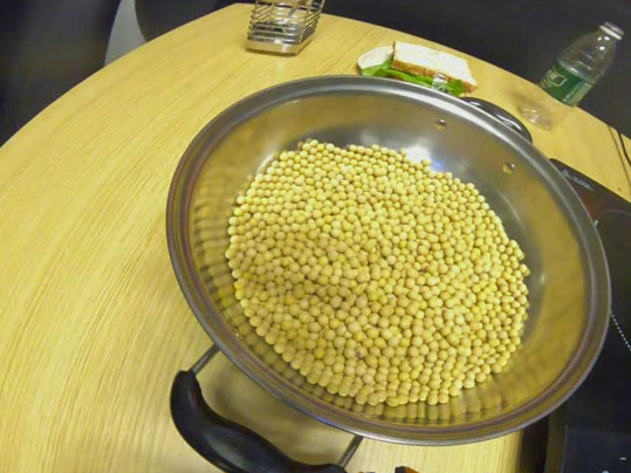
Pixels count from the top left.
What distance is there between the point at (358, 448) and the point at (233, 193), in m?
0.183 m

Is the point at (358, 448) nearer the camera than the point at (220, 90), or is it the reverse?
the point at (358, 448)

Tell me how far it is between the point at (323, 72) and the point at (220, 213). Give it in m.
0.270 m

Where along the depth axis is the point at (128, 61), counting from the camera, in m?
0.354 m

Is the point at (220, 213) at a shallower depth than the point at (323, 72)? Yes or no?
yes

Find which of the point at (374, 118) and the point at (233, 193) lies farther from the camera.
the point at (374, 118)

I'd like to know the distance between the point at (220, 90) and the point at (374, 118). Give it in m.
0.159 m

